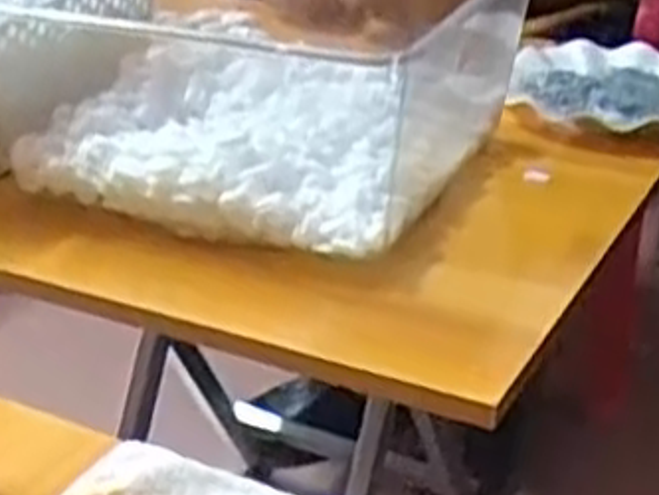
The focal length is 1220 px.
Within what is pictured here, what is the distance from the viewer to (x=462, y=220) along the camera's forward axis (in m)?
0.783

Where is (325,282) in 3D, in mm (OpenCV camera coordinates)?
(-2, 20, 715)

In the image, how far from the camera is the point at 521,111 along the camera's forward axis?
36.31 inches

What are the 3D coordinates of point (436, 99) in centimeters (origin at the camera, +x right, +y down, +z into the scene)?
(7.8, -10.8, 89.7)

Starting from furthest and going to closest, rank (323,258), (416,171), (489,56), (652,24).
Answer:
(652,24), (489,56), (416,171), (323,258)

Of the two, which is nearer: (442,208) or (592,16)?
(442,208)

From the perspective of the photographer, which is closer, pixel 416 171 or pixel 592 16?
pixel 416 171

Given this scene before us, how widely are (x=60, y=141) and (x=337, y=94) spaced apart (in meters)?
0.199

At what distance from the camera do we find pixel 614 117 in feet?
3.062

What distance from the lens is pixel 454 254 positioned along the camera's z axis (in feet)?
2.454

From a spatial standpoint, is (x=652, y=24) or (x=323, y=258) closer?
(x=323, y=258)

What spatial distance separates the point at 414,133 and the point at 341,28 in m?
0.303

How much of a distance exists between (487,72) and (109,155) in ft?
1.032

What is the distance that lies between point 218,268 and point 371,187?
0.104 metres

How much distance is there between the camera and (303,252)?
0.724m

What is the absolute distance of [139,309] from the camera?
0.685 metres

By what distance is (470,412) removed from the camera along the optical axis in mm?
614

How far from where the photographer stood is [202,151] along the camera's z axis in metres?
0.739

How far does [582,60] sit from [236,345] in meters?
0.478

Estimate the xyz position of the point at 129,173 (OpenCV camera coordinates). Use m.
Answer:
(-0.120, -0.045, 0.729)

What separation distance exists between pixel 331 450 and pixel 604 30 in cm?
59.5

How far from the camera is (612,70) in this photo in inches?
40.03

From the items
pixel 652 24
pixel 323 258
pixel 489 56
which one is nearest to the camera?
pixel 323 258
